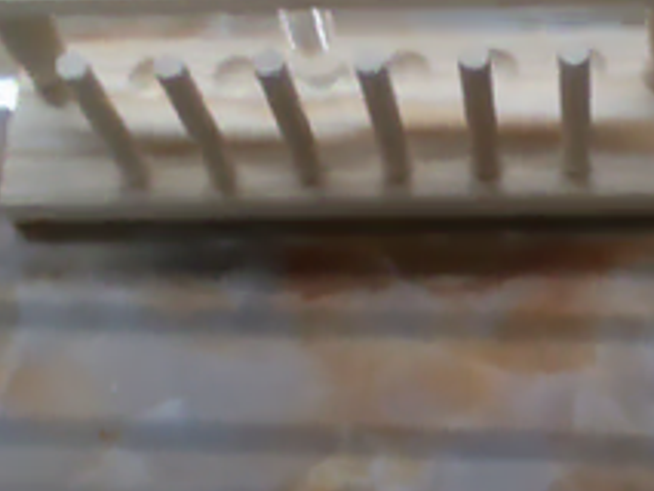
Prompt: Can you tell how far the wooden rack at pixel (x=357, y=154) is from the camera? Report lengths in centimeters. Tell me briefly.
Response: 45.5 centimetres.

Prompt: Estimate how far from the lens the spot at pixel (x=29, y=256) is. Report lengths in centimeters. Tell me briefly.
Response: It's about 47.4 centimetres away.

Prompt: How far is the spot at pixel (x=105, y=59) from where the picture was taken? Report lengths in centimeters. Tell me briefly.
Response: The depth is 48.7 centimetres.

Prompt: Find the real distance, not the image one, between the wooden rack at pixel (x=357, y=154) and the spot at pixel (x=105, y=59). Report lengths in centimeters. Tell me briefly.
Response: Estimated: 9.6 centimetres.

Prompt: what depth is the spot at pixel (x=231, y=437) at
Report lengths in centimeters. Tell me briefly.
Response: It's roughly 43.2 centimetres from the lens.

